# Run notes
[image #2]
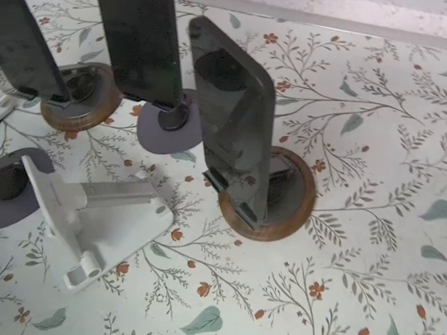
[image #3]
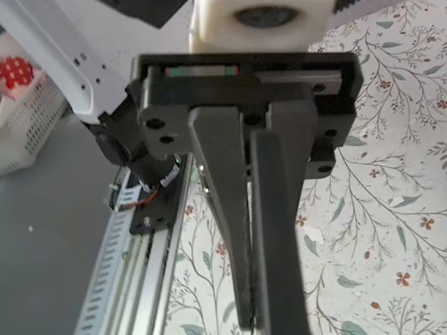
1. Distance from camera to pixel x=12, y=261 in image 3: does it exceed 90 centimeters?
nope
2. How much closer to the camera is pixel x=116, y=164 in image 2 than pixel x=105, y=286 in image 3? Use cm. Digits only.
11.1
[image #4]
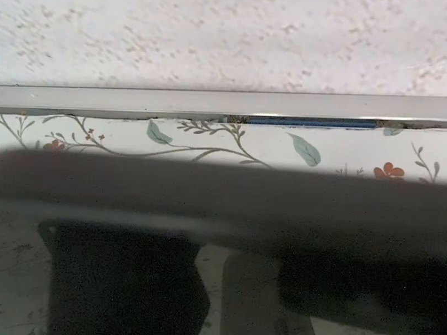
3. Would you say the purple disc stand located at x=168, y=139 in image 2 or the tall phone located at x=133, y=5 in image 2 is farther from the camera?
purple disc stand
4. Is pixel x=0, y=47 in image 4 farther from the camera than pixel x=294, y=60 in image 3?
yep
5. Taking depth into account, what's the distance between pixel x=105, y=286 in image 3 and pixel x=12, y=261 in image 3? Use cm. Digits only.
23.1
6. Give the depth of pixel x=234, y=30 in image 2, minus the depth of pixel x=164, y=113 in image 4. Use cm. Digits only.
18.8
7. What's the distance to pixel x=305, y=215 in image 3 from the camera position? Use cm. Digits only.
43.5
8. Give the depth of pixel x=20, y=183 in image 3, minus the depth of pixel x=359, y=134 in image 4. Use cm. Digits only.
57.9
